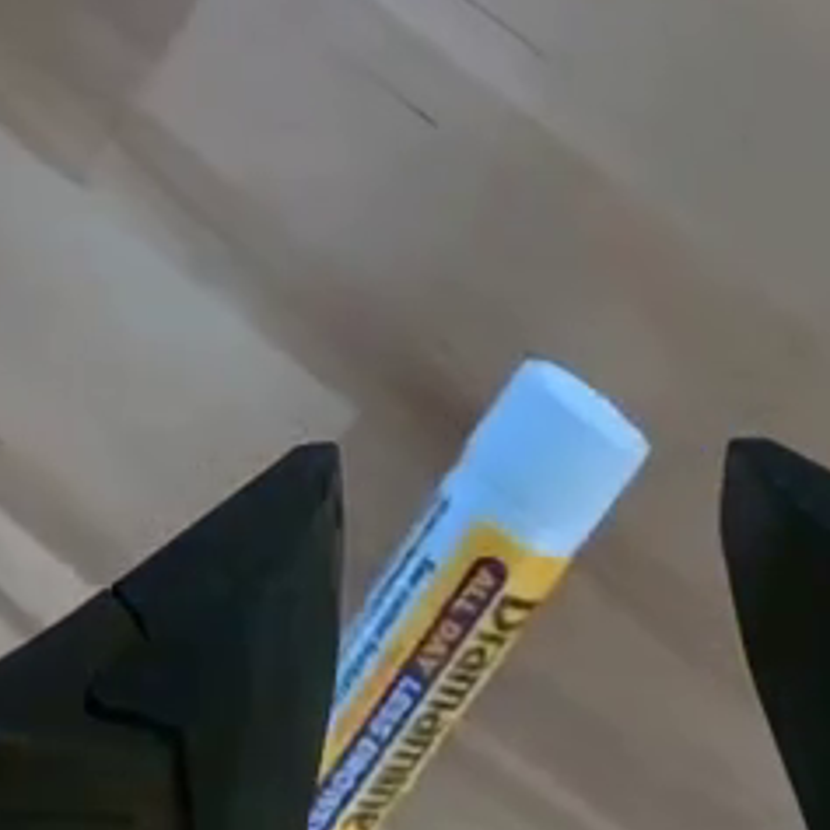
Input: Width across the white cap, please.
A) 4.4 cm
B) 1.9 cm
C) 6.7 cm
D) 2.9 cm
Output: B
